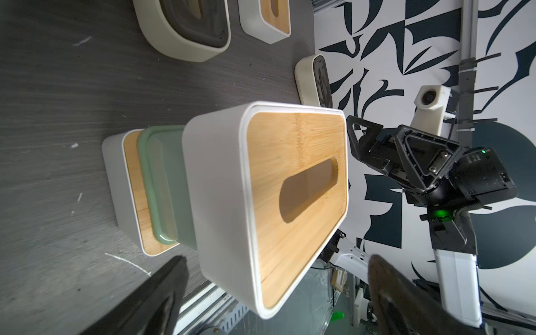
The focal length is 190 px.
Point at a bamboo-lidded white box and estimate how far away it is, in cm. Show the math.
Location: (265, 152)
Opposite edges: (259, 101), (285, 300)
Span in pixels = √((285 − 259)² + (300 − 101)²) = 201 px
Physical span ≈ 12.4 cm
Depth = focal length × physical span / span in pixels = 190 × 12.4 / 201 = 11.7 cm
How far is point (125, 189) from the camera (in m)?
0.210
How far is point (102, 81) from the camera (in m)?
0.235
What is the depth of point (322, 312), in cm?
83.2
